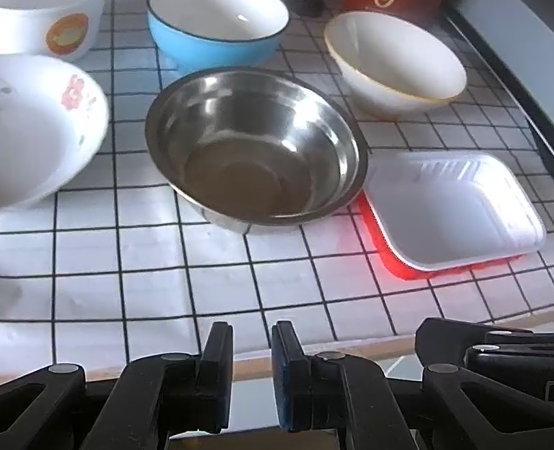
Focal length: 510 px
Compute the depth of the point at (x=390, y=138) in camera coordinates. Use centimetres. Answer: 50.7 cm.
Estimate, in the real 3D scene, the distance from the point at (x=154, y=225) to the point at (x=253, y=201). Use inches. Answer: 3.2 in.
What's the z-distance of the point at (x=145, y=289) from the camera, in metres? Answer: 0.343 m.
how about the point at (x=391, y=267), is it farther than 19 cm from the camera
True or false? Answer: True.
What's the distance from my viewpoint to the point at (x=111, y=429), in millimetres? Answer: 71 mm.
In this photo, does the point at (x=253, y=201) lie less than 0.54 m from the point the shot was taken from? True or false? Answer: True.
